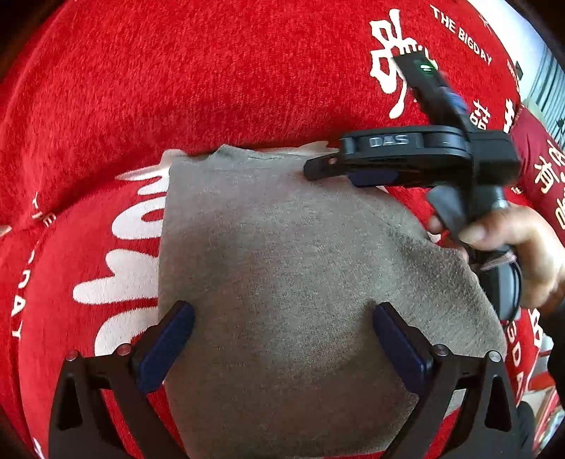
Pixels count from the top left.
Prompt: From the camera's point of view, which is nearer: point 98,257 or point 279,401? Reply in plain English.
Response: Out of point 98,257 and point 279,401, closest to the camera is point 279,401.

Prompt: Check whether point 182,325 lies at a greater depth than point 152,321. Write 1 for yes and 0 for no.
Response: 0

Prompt: what depth is point 172,68 at
Use cm. Reply in plain English.
Response: As far as I can tell, point 172,68 is 14.2 centimetres from the camera.

Prompt: Depth reading at point 436,154, in cm? Reply in plain English.
Response: The camera is separated from point 436,154 by 8.7 centimetres.

Prompt: Calculate the distance from point 232,214 to point 279,401. Use cm. Reply in plain English.
Response: The distance from point 232,214 to point 279,401 is 12.6 centimetres.

